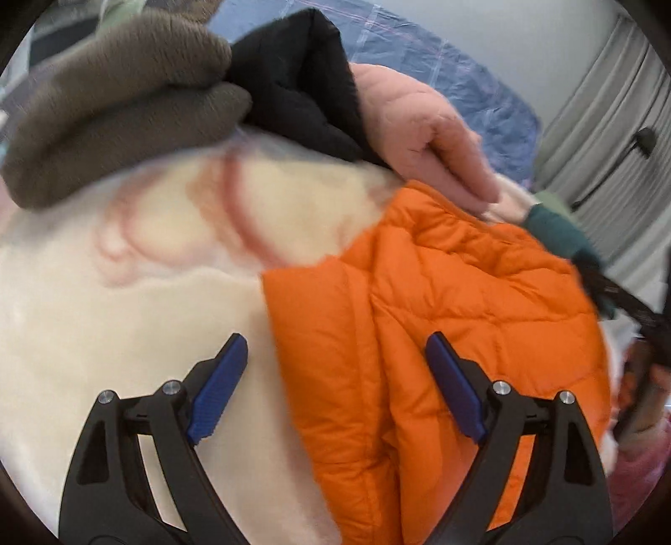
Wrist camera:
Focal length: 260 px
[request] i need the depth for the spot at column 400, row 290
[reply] about 0.117 metres
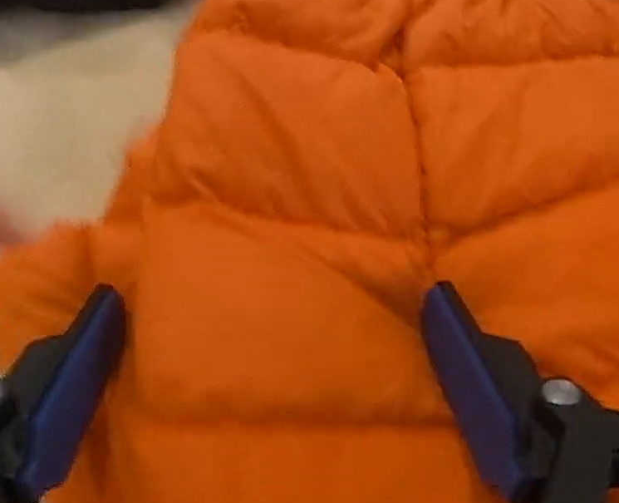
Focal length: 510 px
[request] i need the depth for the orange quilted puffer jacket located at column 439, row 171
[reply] about 0.125 metres
